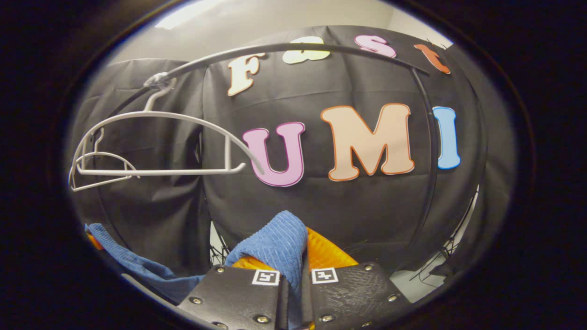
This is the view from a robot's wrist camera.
<question>which is nearer, point (291, 133) or point (198, 113)</question>
<answer>point (291, 133)</answer>
<question>what is distance between point (414, 172) and point (399, 89)
In mm, please. Number only.</question>
<answer>392</answer>
<question>From the camera, how far is point (281, 109), in mm? Number only.</question>
<answer>591</answer>
